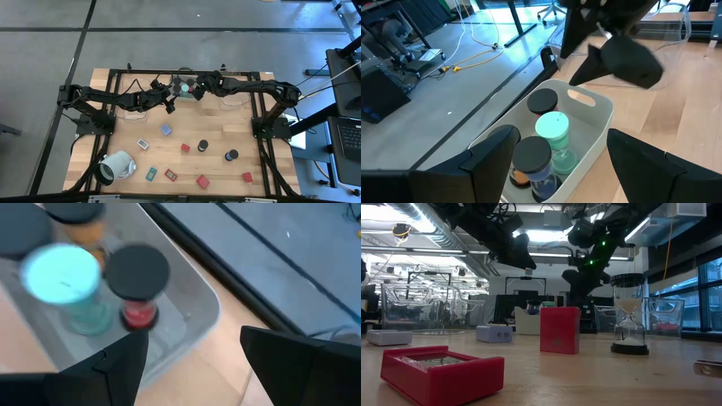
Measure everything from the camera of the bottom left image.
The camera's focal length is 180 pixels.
[request] Is the green-topped timer at (61, 274) sitting left or right of the fingertips?
[reply] Left.
[request] Depth estimate for the green-topped timer at (61, 274), please.
[reply] Around 4.7 inches.
